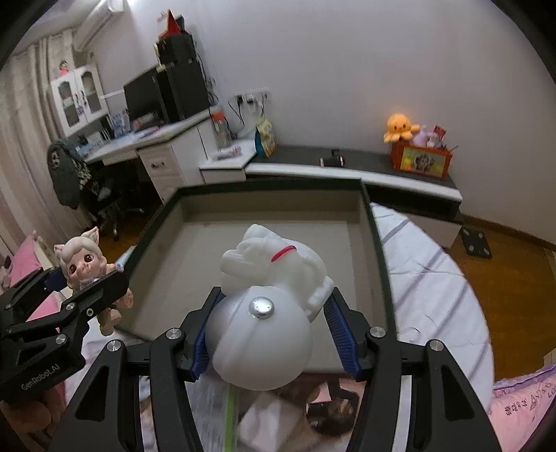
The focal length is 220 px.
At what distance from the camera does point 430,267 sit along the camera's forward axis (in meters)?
0.210

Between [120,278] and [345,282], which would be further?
[345,282]

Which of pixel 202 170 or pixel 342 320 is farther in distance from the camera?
pixel 202 170

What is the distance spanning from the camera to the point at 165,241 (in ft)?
0.926

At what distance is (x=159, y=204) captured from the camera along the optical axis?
182.5cm

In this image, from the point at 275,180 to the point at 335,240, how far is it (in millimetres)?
113

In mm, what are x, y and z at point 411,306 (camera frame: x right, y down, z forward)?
(141, 81, 182)

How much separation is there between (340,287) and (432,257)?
133 millimetres

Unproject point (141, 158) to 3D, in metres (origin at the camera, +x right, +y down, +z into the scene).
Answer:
(-0.816, -0.420, 1.068)

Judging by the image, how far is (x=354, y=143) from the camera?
118.8cm

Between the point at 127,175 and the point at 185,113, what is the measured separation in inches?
36.65

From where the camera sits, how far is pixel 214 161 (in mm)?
1232

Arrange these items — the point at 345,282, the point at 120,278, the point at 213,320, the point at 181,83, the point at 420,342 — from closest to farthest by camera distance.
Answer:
the point at 213,320
the point at 120,278
the point at 420,342
the point at 345,282
the point at 181,83

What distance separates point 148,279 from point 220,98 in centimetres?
139.2

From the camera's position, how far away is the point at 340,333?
82mm

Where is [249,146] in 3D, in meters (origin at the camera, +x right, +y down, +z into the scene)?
(-0.176, -0.500, 1.286)

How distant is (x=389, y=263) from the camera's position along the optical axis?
0.227 meters

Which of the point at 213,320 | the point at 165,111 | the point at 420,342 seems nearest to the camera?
the point at 213,320

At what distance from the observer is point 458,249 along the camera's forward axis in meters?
1.010

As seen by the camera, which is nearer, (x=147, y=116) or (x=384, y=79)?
(x=384, y=79)

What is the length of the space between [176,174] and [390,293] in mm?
1201

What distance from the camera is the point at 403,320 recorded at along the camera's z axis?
17.3 centimetres

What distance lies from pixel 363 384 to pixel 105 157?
1.827 metres
